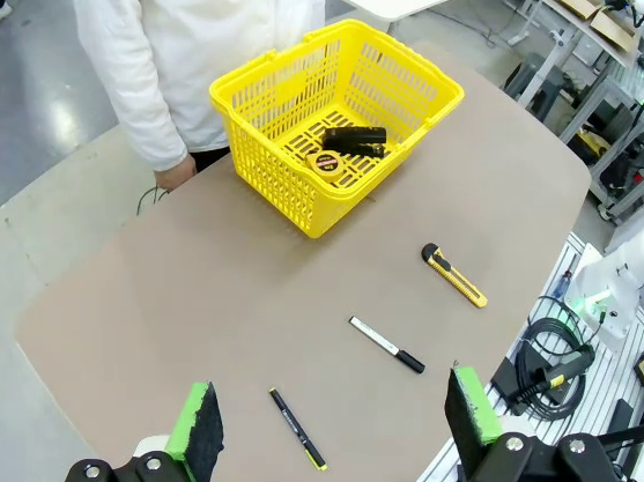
From where the picture was taken, the spot at (243, 261) is about 63.7 centimetres away.
From the viewpoint of this photo, the spot at (266, 31) is 64.6 centimetres away.
The nearer to the camera, of the tape measure seen at (330, 162) and the spot at (157, 362), is the spot at (157, 362).
The difference in camera distance, the spot at (41, 1) minus the spot at (562, 357), is 140.1 centimetres.
The segment joining the spot at (562, 357) and the tape measure seen at (330, 162) has a length of 66.5 centimetres.
